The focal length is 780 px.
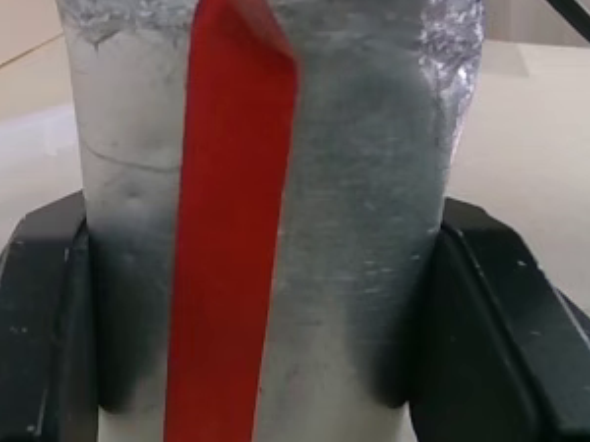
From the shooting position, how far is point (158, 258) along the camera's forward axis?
7.4 centimetres

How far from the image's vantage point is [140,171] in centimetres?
7.1

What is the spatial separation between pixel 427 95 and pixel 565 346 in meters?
0.024

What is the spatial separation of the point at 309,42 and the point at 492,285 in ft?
0.095

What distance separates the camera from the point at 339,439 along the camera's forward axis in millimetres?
85

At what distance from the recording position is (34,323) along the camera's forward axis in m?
0.065

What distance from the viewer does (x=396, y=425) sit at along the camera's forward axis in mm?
92

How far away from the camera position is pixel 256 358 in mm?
76

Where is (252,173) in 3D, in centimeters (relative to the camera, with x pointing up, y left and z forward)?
(0.4, 0.4, 6.8)

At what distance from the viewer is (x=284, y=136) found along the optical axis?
0.220 feet

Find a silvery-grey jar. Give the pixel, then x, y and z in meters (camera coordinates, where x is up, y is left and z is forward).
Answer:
(325,189), at (0.003, -0.002, 0.070)

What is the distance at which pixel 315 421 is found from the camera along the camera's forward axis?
82 mm

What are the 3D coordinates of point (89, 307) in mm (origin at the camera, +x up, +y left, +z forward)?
(-9, 21, 79)

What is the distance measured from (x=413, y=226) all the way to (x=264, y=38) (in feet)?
0.081
